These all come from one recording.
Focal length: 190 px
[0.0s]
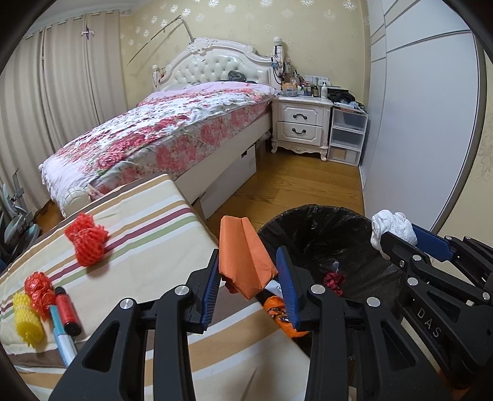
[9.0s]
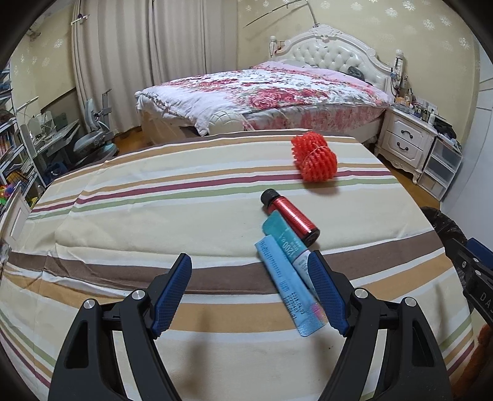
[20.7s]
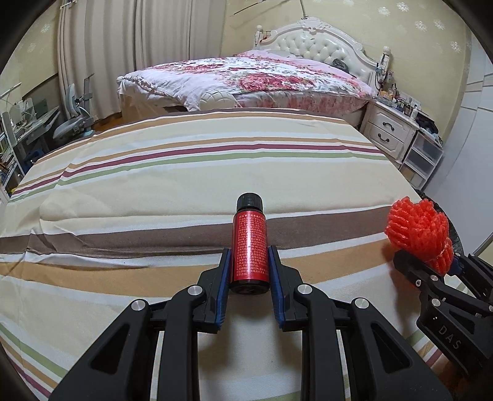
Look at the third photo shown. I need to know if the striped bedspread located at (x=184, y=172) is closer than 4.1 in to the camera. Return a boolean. False
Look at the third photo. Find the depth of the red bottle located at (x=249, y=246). Roughly 4.3 in
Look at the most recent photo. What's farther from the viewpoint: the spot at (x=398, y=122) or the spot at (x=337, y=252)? The spot at (x=398, y=122)
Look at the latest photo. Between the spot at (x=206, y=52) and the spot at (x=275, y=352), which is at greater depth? The spot at (x=206, y=52)
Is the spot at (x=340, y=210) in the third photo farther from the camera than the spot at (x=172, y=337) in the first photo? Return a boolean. True
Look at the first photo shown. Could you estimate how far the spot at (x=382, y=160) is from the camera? Roughly 34.1 in
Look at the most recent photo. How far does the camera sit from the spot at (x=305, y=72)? Roughly 42.1 in
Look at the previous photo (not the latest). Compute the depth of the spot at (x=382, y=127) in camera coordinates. Roughly 51.1 in
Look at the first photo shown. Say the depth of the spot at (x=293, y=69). Roughly 61.0 in
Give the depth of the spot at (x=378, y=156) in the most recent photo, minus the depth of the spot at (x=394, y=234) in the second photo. 3.6 in
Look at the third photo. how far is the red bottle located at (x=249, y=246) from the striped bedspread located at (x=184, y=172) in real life Roughly 5.0 in
